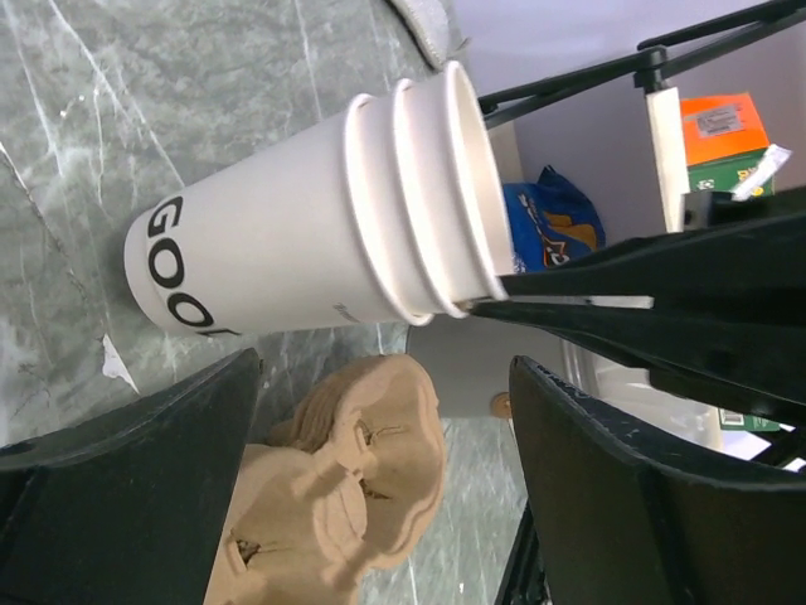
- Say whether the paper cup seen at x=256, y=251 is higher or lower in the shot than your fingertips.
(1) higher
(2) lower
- (1)
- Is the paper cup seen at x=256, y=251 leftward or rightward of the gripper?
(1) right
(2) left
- (2)
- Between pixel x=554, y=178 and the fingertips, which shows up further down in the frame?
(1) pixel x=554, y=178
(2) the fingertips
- (2)
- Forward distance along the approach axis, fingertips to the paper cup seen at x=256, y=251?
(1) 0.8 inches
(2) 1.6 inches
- (2)
